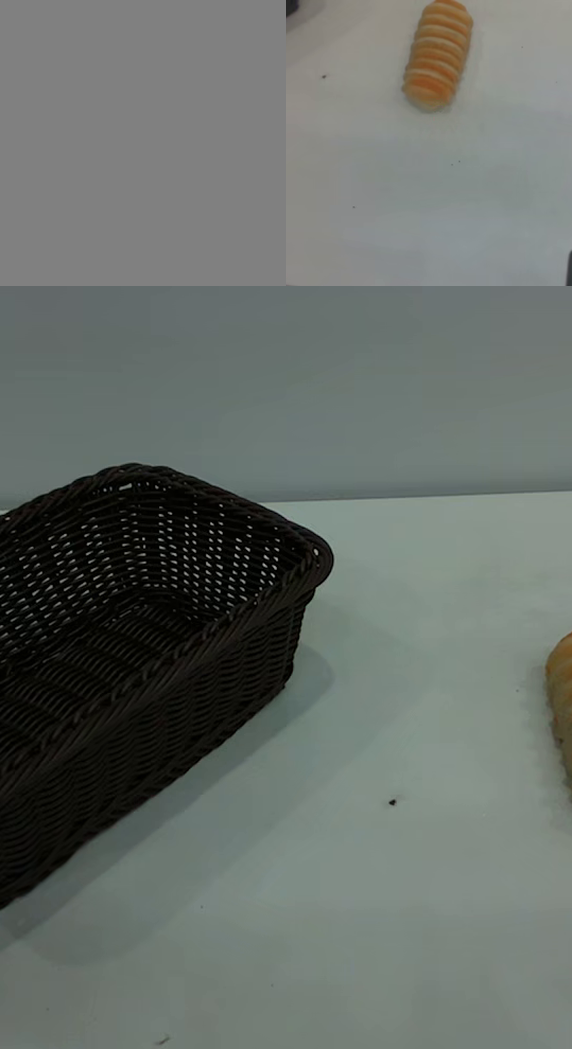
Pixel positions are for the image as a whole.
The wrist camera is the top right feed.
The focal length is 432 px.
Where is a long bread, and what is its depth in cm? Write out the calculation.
Pixel: (437, 57)
Opposite edges: (411, 47), (465, 62)
Size in pixels = sqrt((465 - 411)^2 + (62 - 47)^2) = 56 px
Actual size: about 6.4 cm
Distance from the camera = focal length * actual size / size in pixels = 432 * 6.4 / 56 = 49.4 cm
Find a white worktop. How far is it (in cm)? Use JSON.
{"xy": [508, 185], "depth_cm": 45.7}
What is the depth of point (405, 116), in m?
0.49
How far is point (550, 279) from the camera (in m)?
0.41
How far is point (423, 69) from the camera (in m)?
0.47
